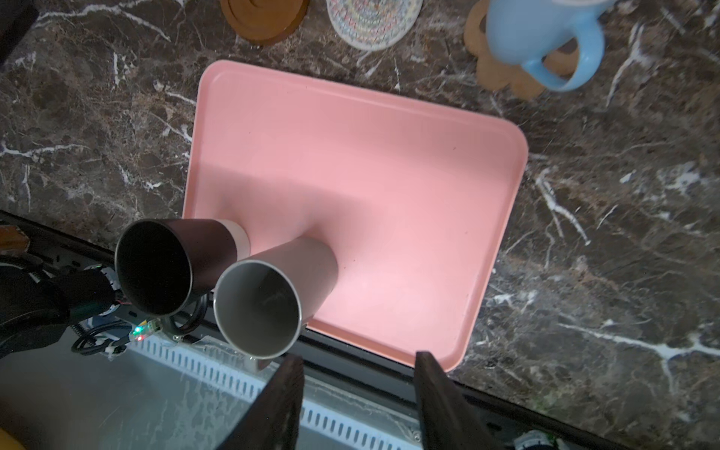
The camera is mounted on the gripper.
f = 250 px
> State the distance between the gripper fingertips and the brown paw coaster at column 263, row 21. Measure in centimetres. Answer in JSON.
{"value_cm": 34.9}
> In the wrist camera image, does the gripper need to move up or down to point straight at the light blue cup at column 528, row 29? Answer in JSON.
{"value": "up"}
> Would a 21 cm advance of the TCP along its approach vector fall short of the light blue cup? Answer in JSON.
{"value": false}
> L/R offset to the light blue cup from the tips, in centimetres? Answer in JSON. Positive means right.
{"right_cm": 12.3}
